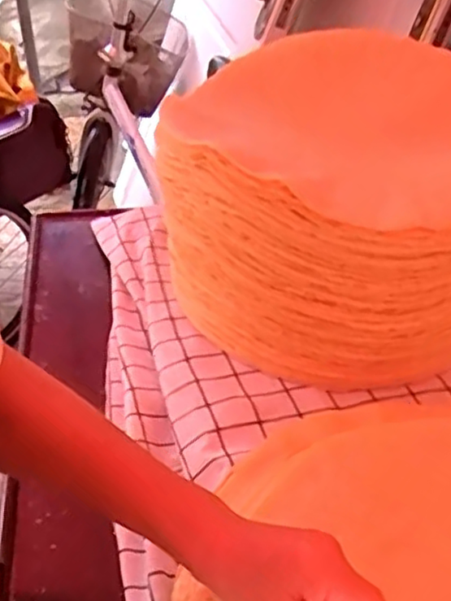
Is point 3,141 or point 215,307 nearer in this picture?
point 215,307

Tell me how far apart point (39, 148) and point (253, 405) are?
134.1cm

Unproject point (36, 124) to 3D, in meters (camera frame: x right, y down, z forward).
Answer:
(-0.503, -0.463, 1.752)

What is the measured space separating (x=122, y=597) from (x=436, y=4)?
1.193m

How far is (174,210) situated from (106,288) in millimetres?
213

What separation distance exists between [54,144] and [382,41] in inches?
46.88

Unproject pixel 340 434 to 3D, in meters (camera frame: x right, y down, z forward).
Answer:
(0.102, 0.119, 0.549)

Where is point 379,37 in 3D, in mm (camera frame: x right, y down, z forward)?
(177, -298, 758)

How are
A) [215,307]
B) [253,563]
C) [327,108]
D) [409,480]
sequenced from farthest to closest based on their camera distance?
[327,108]
[215,307]
[409,480]
[253,563]

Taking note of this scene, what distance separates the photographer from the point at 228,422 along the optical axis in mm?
591

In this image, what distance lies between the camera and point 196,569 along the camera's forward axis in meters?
0.353

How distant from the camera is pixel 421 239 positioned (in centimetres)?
51.7

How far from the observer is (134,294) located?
2.510ft

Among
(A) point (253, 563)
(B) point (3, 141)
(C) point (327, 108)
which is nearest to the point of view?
(A) point (253, 563)

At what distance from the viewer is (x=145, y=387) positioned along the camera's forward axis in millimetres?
661

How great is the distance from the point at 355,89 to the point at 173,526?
0.566 meters

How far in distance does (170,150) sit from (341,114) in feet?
0.817

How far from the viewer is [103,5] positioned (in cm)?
246.6

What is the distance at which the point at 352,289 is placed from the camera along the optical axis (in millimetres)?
552

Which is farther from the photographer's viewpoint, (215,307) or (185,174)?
(215,307)

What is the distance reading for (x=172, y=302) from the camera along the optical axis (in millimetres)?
726

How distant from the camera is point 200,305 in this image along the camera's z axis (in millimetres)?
669

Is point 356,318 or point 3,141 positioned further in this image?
point 3,141
